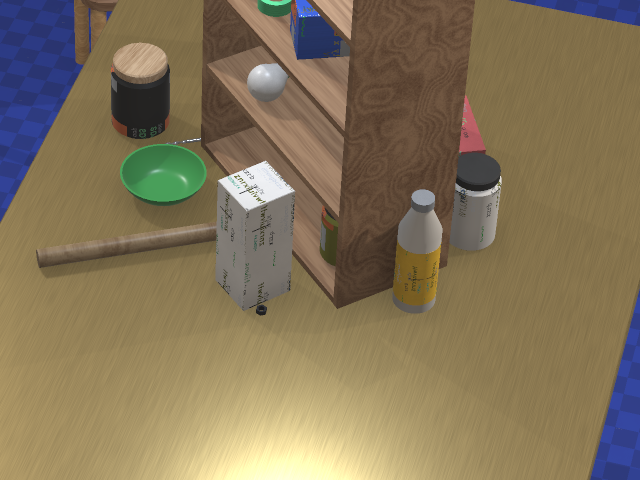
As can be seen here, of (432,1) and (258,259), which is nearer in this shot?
(432,1)

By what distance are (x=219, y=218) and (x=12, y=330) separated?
0.302 metres

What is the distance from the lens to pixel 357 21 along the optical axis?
3147 millimetres

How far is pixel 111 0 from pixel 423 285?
4.633 feet

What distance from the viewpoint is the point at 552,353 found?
11.257ft

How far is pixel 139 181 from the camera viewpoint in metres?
3.628

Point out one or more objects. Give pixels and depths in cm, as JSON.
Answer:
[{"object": "bowl", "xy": [163, 174], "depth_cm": 364.4}, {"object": "hammer", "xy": [126, 244], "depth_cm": 351.3}]

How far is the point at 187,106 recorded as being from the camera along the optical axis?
3757 millimetres

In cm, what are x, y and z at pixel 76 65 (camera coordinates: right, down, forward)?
(-48.0, -34.4, 525.2)

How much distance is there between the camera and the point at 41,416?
3311 mm

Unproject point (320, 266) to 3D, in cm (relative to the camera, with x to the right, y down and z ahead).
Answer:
(0.1, 3.5, 351.5)

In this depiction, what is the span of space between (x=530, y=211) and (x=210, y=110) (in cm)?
45.9

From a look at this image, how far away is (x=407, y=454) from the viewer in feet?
10.801

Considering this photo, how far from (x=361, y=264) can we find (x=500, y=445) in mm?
311

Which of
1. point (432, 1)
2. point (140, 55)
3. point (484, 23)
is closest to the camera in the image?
point (432, 1)

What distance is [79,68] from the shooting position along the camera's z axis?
5.245 meters

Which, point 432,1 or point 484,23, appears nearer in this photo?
point 432,1

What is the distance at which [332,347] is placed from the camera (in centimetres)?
342.2
